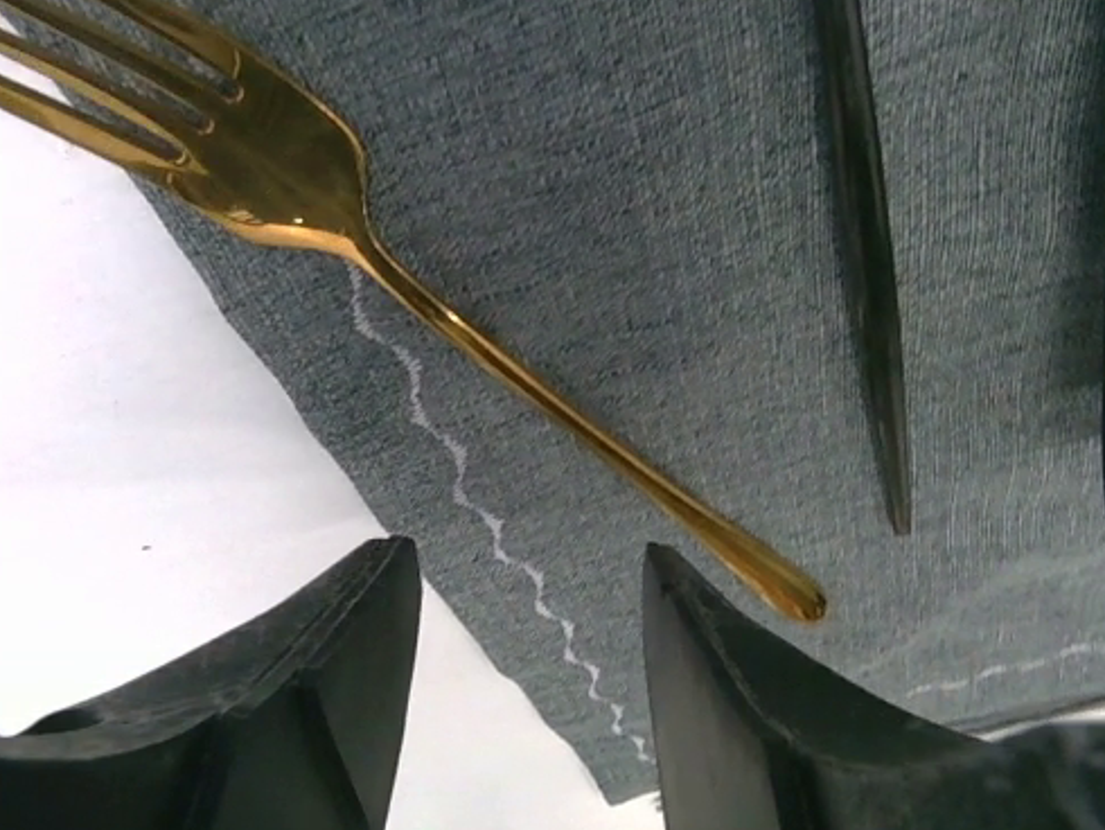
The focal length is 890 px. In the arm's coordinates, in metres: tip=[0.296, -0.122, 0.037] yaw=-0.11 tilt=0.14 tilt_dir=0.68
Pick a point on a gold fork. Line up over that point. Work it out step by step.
Gold fork: at (244, 143)
Spot straight below the gripper: (517, 442)
Error right in the picture ≈ -0.035 m
Error up in the picture ≈ 0.064 m
Picture right, in the arm's axes = (cos(yaw), sin(yaw)) = (cos(-0.11), sin(-0.11)) = (0.994, -0.110)
Picture up, in the arm's axes = (-sin(yaw), cos(yaw)) = (0.110, 0.994)
Move = error right × picture right + error up × picture up = -0.035 × (0.994, -0.110) + 0.064 × (0.110, 0.994) = (-0.028, 0.067) m
Goal = tip + move = (0.296, -0.122) + (-0.028, 0.067) = (0.268, -0.055) m
Distance to move = √((-0.028)² + 0.067²) = 0.073 m
Lined up to begin with (within 0.02 m)? 0.073 ≥ 0.02, so no
